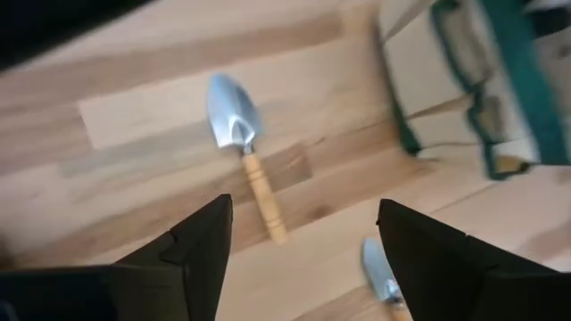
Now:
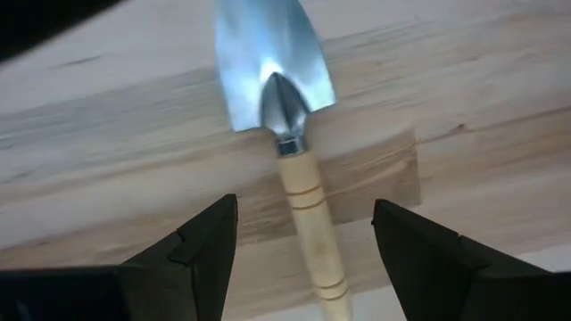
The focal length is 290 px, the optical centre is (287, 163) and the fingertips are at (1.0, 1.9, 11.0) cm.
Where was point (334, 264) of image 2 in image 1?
[273, 207]
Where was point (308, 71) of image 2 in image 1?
[251, 118]
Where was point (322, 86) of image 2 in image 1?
[258, 124]
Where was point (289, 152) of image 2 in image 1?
[246, 154]
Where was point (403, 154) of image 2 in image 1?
[299, 153]
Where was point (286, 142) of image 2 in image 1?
[244, 149]
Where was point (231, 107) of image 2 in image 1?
[217, 137]
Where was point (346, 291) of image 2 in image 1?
[284, 222]
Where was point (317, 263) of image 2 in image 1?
[265, 206]
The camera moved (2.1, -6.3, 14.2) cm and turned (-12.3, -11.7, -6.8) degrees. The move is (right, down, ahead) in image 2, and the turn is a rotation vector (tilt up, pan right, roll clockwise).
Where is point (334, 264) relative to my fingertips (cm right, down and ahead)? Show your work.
Match in image 1: (273, 207)
Lens distortion: small
Without the rotation = (273, 207) rotated by (12.3, 11.7, 6.8) degrees = (331, 146)
Parallax in y = 146 - 264 = -118 px
Pixels from centre = 146 - 163 = -17 px
Depth = (focal length * move down - pixels from centre * move ahead) / parallax = (290 * (-6.3) - (-17) * 14.2) / (-118) = (-1827 - (-241.4)) / (-118) = -1585.6 / (-118) = 13.4 cm
Right of the camera = (x - centre x) * depth / focal length = (334 - 287) * 13.4 / 290 = 2.2 cm
Down from the camera = (y - centre y) * depth / focal length = (264 - 163) * 13.4 / 290 = 4.7 cm
Offset = (right, down, depth) - fingertips = (2.2, 4.7, 13.4) - (1.0, 1.9, 11.0) = (1.2, 2.8, 2.4) cm
Is that point where the fingertips would close? no
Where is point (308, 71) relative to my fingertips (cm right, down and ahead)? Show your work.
Match in image 1: (251, 118)
Lens distortion: small, but the parallax is too slight for a reliable depth
Depth by eye ~ 12.0 cm
Right of the camera = (x - centre x) * depth / focal length = (308 - 287) * 12.0 / 290 = 0.9 cm
Down from the camera = (y - centre y) * depth / focal length = (71 - 163) * 12.0 / 290 = -3.8 cm
Offset = (right, down, depth) - fingertips = (0.9, -3.8, 12.0) - (1.0, 1.9, 11.0) = (-0.1, -5.7, 1.0) cm
Is that point where the fingertips would close? no
